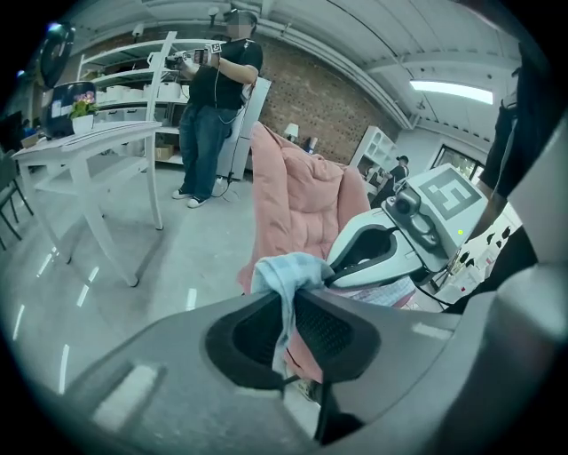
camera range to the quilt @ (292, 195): 435mm
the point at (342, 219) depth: 633mm
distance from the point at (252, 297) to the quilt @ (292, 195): 379mm
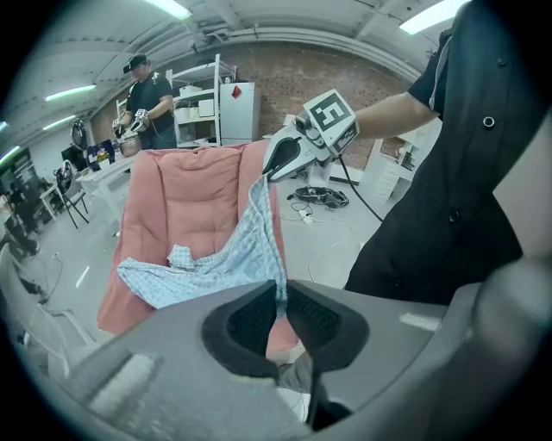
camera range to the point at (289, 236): 1259mm
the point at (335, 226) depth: 1439mm
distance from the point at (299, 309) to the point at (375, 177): 2764mm
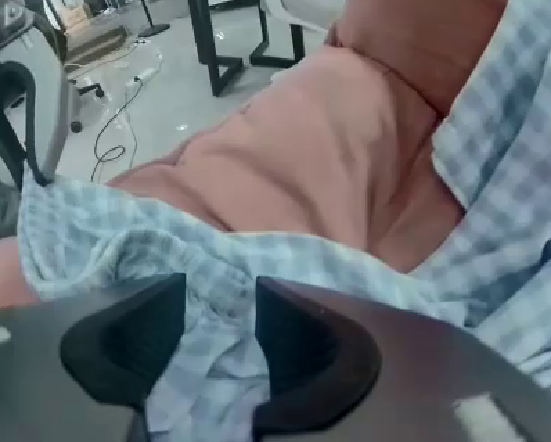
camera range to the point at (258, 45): 957mm
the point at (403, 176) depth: 151mm
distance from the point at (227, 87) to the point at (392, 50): 954mm
